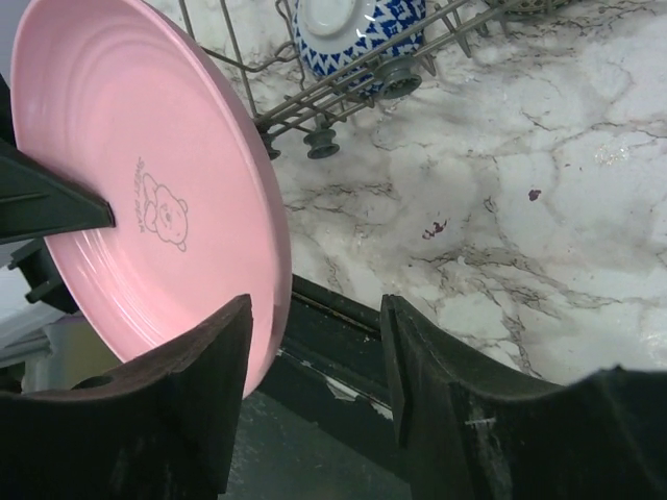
**Distance from pixel (236,147) to pixel (455,192)?
A. 23.0 cm
B. 11.1 cm**
A

**how about pixel (386,426), is it farther than 90 cm from the camera
A. Yes
B. No**
B

**Distance between pixel (386,426) and pixel (522,107) please
A. 48.7 cm
B. 30.9 cm**
B

